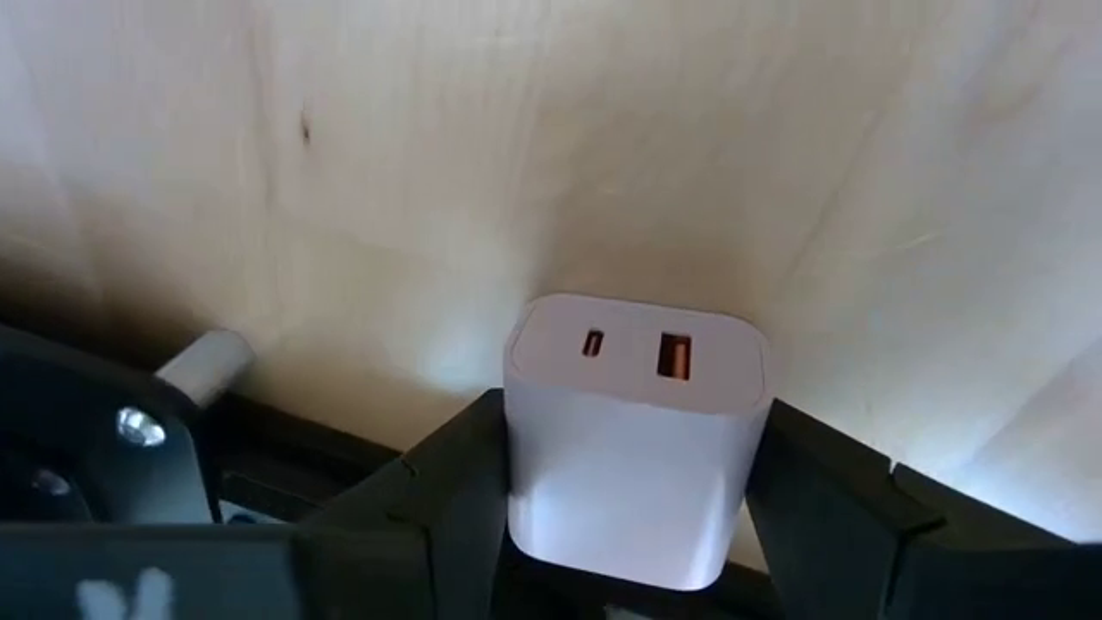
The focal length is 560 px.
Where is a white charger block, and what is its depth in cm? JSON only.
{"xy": [637, 378], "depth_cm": 8.4}
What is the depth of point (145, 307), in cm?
12.0
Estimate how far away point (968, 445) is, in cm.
10.5
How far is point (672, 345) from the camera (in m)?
0.09
